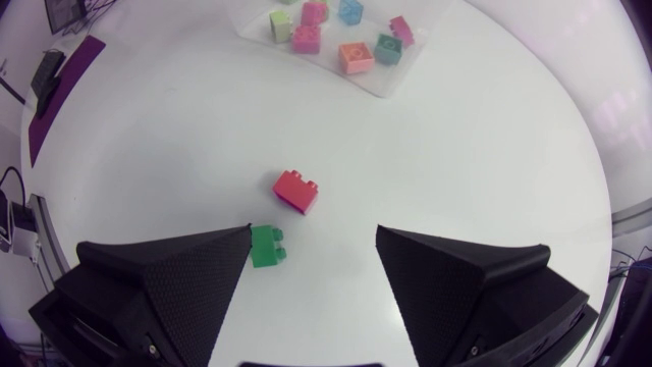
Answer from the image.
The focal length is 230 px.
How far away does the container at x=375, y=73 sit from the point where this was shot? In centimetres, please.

25.1 centimetres.

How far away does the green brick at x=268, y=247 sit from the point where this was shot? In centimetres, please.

16.5 centimetres.

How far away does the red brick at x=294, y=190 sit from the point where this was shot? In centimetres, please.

17.9 centimetres.

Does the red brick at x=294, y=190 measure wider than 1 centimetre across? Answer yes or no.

Yes.

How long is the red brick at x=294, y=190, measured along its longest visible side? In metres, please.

0.033 metres.

